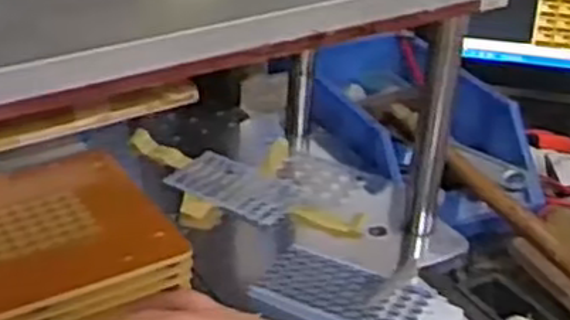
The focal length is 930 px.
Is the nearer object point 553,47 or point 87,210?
point 87,210

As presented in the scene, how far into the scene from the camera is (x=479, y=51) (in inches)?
39.78

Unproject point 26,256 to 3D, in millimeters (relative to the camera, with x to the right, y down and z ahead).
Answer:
(-160, 60, 566)

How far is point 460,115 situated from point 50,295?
1.714 ft

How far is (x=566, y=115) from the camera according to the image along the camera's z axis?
3.599 ft

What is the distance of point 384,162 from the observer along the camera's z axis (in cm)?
84.0

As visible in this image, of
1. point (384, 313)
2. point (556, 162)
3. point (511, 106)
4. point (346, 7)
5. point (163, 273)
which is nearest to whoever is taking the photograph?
point (346, 7)

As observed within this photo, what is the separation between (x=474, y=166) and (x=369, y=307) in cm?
25.9

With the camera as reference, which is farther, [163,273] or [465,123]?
[465,123]

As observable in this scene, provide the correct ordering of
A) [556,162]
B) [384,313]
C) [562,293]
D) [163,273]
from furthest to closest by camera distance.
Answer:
[556,162]
[562,293]
[384,313]
[163,273]

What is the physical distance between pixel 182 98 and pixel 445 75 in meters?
0.251

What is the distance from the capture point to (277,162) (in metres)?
0.840

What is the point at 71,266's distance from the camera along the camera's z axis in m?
0.562

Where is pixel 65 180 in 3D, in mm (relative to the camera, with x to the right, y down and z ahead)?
(-153, 14, 641)

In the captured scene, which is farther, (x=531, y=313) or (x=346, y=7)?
(x=531, y=313)

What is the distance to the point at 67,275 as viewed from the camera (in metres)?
0.557

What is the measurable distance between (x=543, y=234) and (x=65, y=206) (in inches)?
15.30

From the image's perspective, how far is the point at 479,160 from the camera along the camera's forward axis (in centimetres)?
88.1

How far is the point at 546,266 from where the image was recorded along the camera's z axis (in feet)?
2.574

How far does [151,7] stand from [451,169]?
1.463 ft

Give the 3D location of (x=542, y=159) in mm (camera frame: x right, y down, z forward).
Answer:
(262, -1, 982)

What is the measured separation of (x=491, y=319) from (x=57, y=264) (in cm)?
31.9

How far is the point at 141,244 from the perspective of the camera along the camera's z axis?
1.896ft
